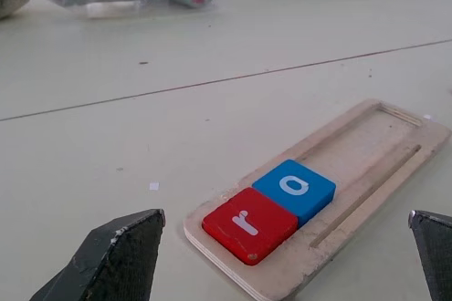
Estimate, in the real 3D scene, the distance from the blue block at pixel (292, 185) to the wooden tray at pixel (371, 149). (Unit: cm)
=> 6.2
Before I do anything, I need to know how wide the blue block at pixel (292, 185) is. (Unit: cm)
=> 3.0
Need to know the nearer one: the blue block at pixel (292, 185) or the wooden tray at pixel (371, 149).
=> blue block
